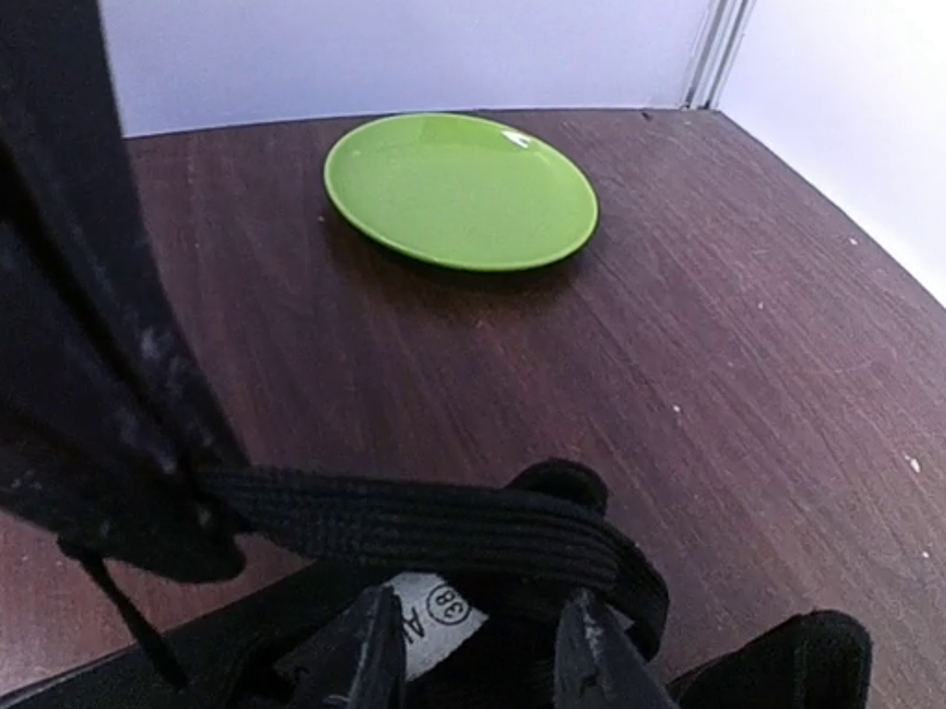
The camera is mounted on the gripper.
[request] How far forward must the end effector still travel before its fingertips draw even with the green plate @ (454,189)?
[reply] about 28.1 cm
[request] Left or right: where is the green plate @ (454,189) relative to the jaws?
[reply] left
